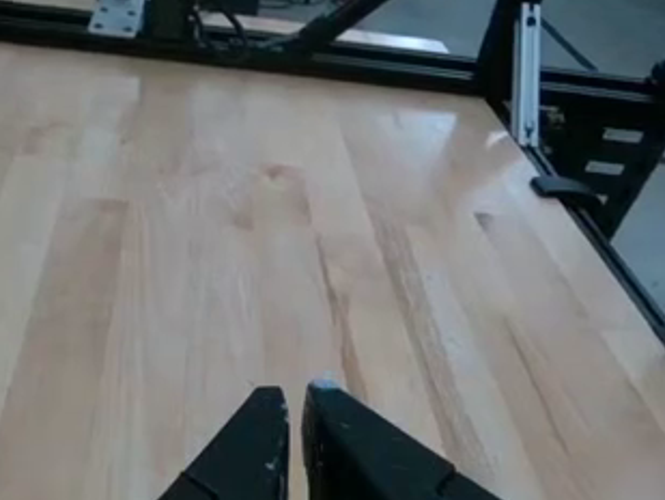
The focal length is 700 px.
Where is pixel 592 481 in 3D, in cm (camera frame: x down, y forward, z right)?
(12.6, 39.4, 13.8)

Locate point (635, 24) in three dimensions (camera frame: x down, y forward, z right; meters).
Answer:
(-1.265, 4.300, 1.683)

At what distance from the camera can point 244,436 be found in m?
0.08

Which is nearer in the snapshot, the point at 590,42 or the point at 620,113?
the point at 620,113

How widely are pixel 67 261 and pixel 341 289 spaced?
185 millimetres

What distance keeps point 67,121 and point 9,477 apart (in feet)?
1.23

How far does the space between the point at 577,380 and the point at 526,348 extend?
1.42 inches

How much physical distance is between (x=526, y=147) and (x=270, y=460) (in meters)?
0.70

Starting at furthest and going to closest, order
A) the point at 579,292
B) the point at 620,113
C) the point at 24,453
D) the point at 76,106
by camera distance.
1. the point at 620,113
2. the point at 76,106
3. the point at 579,292
4. the point at 24,453

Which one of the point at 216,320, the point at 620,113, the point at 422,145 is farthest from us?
the point at 620,113

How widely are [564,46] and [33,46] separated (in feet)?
11.48

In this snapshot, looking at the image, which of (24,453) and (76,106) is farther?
(76,106)

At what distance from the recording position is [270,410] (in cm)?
9.3

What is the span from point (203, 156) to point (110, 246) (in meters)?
0.16

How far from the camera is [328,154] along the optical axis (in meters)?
0.65

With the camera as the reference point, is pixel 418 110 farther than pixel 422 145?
Yes

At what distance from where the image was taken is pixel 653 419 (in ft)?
1.47

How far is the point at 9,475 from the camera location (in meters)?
0.31

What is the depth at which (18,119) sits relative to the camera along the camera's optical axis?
1.901 feet

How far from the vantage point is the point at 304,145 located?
25.48 inches

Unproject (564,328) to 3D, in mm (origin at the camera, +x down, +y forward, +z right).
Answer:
(55, 505, 156)

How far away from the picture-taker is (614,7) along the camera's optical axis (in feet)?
14.91

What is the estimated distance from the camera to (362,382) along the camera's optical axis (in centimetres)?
41.4
